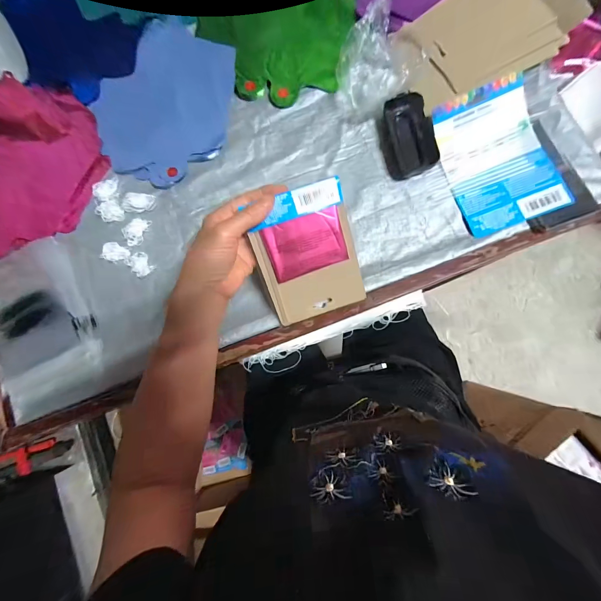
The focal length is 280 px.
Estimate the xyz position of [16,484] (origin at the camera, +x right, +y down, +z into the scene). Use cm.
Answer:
(-86.4, 56.0, 86.6)

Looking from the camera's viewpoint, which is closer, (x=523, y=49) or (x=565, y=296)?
(x=523, y=49)

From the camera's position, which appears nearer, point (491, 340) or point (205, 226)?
point (205, 226)

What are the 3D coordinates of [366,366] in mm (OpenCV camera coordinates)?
(107, 107, 461)

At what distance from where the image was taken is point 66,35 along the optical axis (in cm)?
45.5

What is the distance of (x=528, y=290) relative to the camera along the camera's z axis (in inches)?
40.26

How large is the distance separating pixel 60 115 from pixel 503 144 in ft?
2.13

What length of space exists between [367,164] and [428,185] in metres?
0.09

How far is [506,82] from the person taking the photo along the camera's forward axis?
1.160ft

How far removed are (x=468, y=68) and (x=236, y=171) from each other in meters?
0.38

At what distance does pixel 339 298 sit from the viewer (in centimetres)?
36.4

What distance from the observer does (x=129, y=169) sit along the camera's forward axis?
16.66 inches

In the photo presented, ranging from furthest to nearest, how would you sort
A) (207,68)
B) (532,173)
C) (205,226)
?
(207,68) → (532,173) → (205,226)

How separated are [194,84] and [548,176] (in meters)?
0.51

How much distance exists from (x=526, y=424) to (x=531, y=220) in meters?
0.56

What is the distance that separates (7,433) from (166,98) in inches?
20.53

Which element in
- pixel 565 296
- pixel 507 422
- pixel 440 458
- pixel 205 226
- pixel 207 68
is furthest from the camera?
pixel 565 296

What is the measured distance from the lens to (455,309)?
1.04 meters

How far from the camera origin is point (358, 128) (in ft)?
1.35

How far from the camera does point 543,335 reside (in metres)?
1.01

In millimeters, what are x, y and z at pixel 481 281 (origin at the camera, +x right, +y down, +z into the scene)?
(652, -69, 1029)

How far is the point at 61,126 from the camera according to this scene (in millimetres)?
444

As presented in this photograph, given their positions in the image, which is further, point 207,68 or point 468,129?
point 207,68
